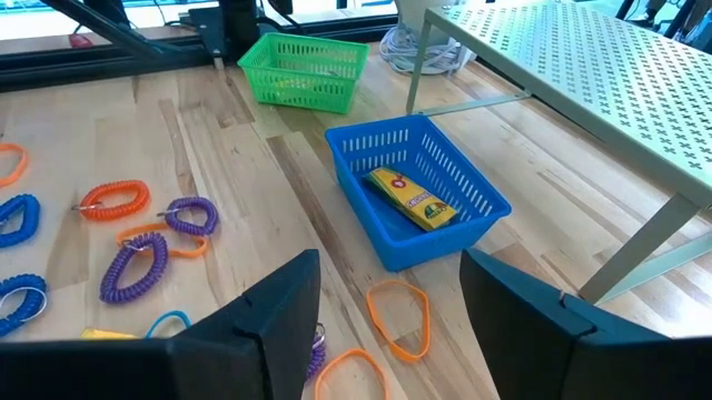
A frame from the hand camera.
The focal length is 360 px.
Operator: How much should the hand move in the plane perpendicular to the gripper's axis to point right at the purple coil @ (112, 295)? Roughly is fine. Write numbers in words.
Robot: One hundred ninety-eight millimetres left / one hundred four millimetres down.
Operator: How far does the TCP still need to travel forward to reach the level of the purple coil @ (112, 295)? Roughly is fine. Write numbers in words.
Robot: One hundred twenty-seven millimetres.
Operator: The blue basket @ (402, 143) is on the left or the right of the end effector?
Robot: Right.
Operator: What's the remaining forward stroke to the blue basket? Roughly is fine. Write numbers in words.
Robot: Two hundred ninety-four millimetres.
